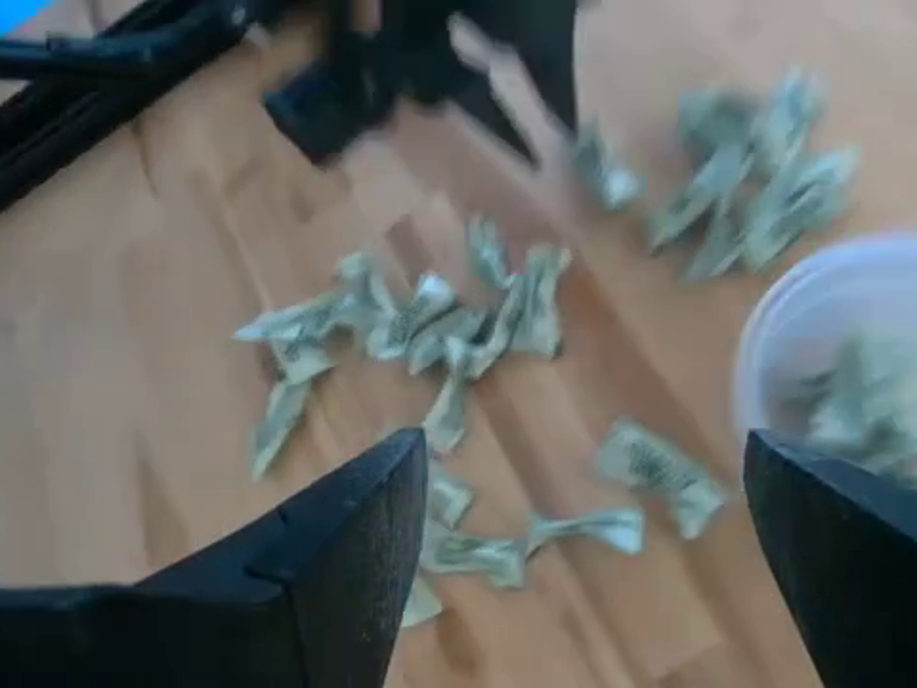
Test item: indicate whether the cup @ (x=908, y=383) is located left or right of the gripper.
right
After going 70 millimeters forward, am I still short of the cup @ (x=908, y=383)? Yes or no?
Yes.
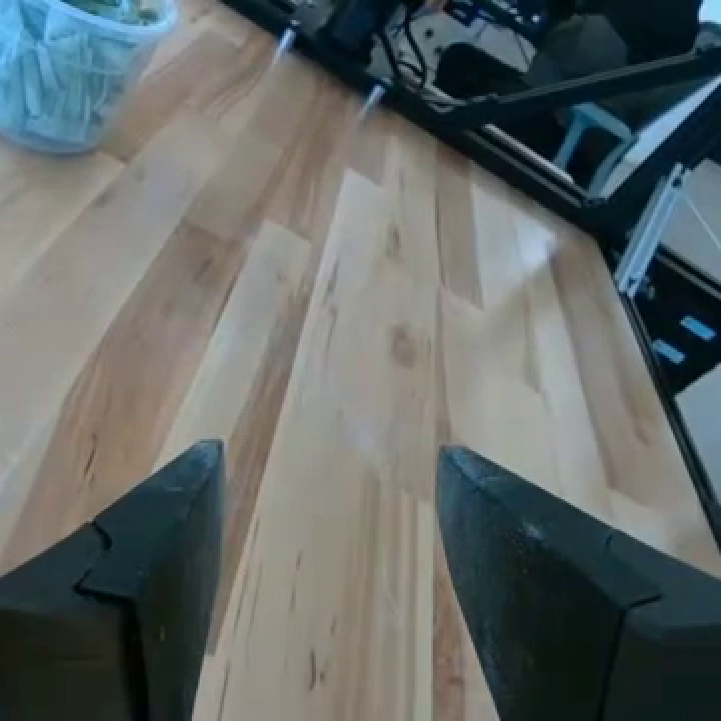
Test item: indicate whether the cup @ (x=61, y=71) is located left or right of the gripper.
left
After going 380 millimeters forward, am I still short of the cup @ (x=61, y=71)? Yes or no?
No.
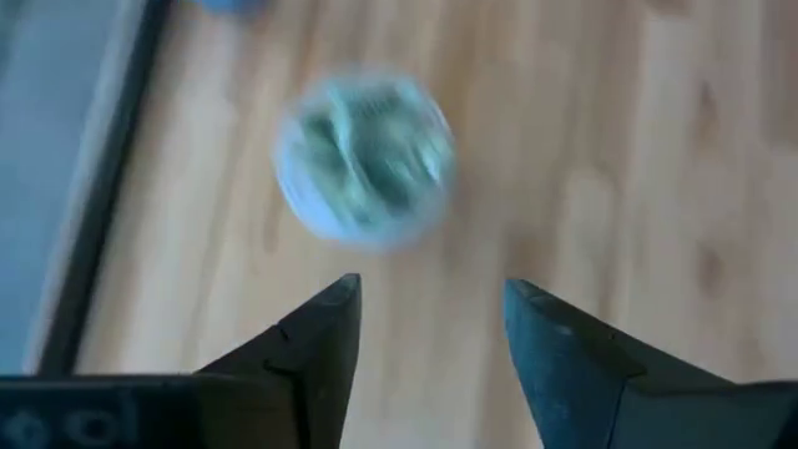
Test item: indicate whether the cup @ (x=363, y=154) is located left or right of the gripper.
left
After going 60 millimeters forward, am I still short of the cup @ (x=363, y=154)? Yes or no?
Yes.
